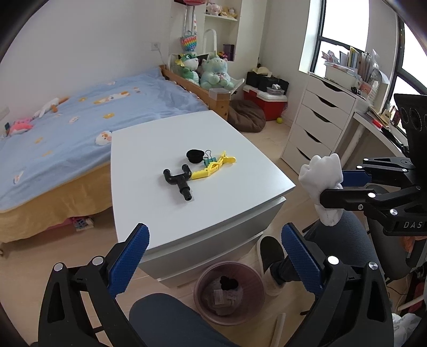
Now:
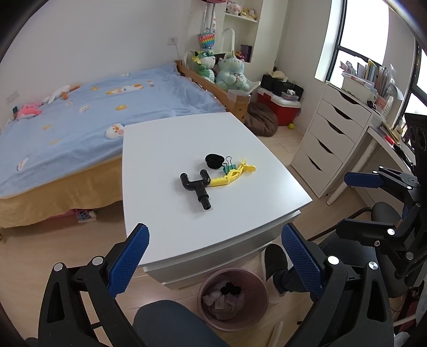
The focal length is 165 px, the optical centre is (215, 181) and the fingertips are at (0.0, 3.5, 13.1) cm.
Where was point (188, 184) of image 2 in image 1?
[171, 179]
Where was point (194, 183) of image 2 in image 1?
[176, 177]
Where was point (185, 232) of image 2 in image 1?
[169, 223]
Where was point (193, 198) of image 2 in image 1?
[175, 191]
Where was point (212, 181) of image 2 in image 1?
[193, 174]
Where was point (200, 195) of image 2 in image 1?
[181, 187]
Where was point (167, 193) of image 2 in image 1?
[152, 189]
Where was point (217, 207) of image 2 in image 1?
[199, 198]
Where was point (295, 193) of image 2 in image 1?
[278, 180]
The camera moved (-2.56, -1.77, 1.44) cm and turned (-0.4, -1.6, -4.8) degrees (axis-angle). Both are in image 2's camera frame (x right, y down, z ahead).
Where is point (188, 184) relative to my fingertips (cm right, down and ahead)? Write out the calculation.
Same point in image 1: (171, 179)
Lens distortion: too large to triangulate
Depth by eye ≈ 27.6 cm
Right of the camera = (x − centre x) × depth / focal length = (188 − 215) × 27.6 / 165 = -4.5 cm
Down from the camera = (y − centre y) × depth / focal length = (184 − 181) × 27.6 / 165 = 0.5 cm
Offset = (right, down, depth) − fingertips = (-4.5, 0.5, 27.6) − (0.0, 3.5, 13.1) = (-4.5, -3.0, 14.5) cm
Is that point where the fingertips would close? no
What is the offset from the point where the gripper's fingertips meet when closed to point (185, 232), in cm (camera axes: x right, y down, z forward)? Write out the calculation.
Same point in image 1: (169, 223)
Lens distortion: too large to triangulate
Depth by eye ≈ 22.9 cm
Right of the camera ≈ -4.4 cm
Down from the camera ≈ 7.5 cm
Offset = (right, down, depth) − fingertips = (-4.4, 7.5, 22.9) − (0.0, 3.5, 13.1) = (-4.4, 4.0, 9.8) cm
Is that point where the fingertips would close? no
